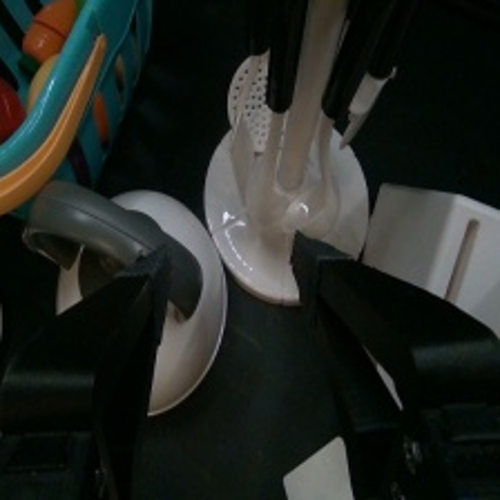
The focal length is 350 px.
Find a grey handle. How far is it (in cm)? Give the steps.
Location: (63, 217)
Edge pixels: (32, 210), (201, 280)
Span in the image = sqrt((201 - 32)^2 + (280 - 210)^2) = 183 px
Real span ≈ 9.2 cm
Distance from the camera = focal length * real span / span in the image = 350 * 9.2 / 183 = 17.6 cm
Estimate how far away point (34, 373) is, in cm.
7.2
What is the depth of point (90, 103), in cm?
21.2
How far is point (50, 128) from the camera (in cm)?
18.8
